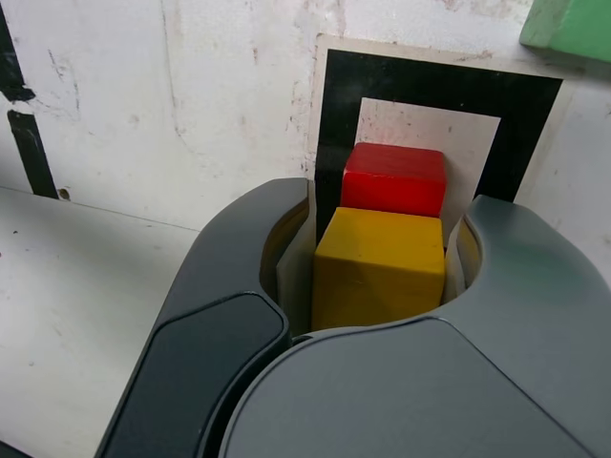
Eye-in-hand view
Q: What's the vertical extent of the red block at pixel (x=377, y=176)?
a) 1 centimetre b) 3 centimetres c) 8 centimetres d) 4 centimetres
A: d) 4 centimetres
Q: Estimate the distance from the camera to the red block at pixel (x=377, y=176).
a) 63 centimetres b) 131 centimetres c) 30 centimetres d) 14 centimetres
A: d) 14 centimetres
